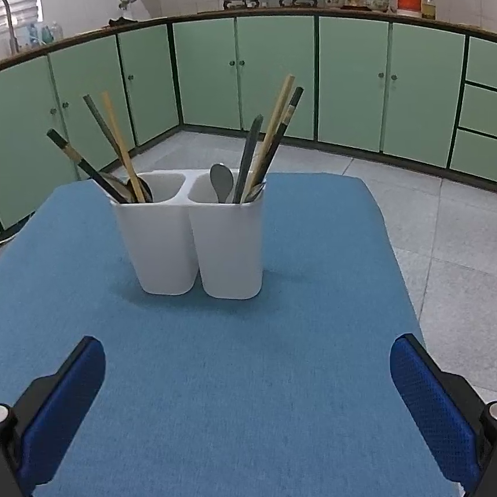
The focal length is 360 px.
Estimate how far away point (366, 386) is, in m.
0.290
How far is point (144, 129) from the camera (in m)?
2.022
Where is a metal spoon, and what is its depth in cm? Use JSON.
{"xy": [219, 175], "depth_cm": 36.8}
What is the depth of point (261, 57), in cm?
176.3
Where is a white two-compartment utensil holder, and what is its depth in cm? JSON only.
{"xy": [155, 230], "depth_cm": 34.2}
